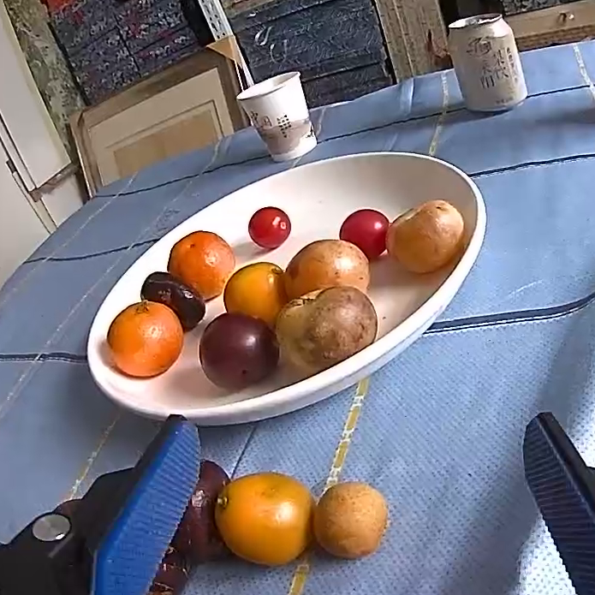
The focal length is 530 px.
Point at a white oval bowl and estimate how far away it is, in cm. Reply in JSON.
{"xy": [446, 180], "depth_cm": 32.9}
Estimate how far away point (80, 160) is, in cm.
156.5
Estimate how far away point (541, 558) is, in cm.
14.1
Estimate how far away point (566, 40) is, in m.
1.157
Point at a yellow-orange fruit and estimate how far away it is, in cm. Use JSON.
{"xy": [266, 517], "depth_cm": 17.0}
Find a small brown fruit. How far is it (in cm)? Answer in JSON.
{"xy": [351, 518], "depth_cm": 16.9}
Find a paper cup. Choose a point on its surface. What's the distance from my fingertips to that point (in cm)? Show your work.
Where the fingertips would meet: pixel (368, 430), depth ≈ 12.9 cm
Paper cup: pixel (279, 114), depth ≈ 52.6 cm
Forward = object depth - fingertip depth = 52.6 - 12.9 = 39.7 cm
Right of the fingertips ≈ -8.9 cm
Down from the fingertips ≈ -21.4 cm
Total distance = √(forward² + right² + down²) = √(39.7² + (-8.9)² + (-21.4)²) = 46.0 cm
